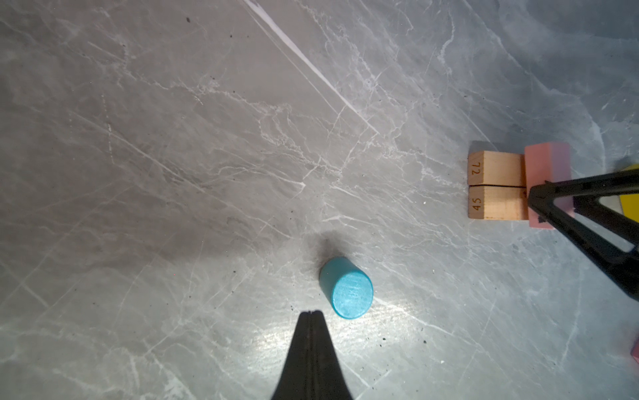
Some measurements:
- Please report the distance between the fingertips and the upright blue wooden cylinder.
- 4.9 centimetres
